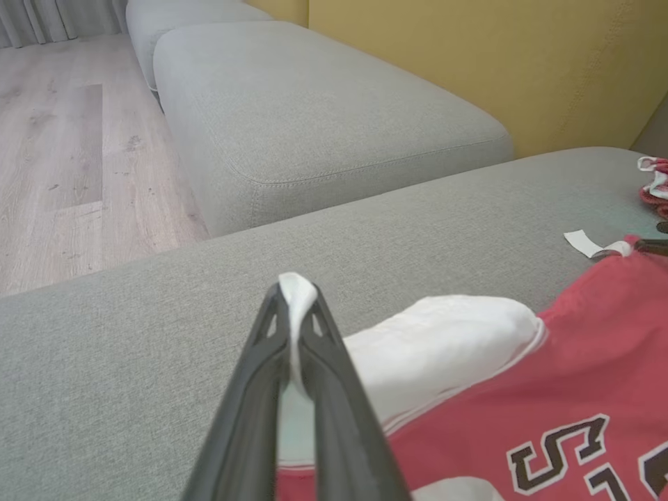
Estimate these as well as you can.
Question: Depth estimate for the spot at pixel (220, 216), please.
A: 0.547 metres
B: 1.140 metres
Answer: A

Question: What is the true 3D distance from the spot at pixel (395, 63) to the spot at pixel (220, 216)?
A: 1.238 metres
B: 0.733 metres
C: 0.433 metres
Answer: B

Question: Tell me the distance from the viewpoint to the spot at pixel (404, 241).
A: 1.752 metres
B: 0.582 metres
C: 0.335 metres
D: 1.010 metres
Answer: C

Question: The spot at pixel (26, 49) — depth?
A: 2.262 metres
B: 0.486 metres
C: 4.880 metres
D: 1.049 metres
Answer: A

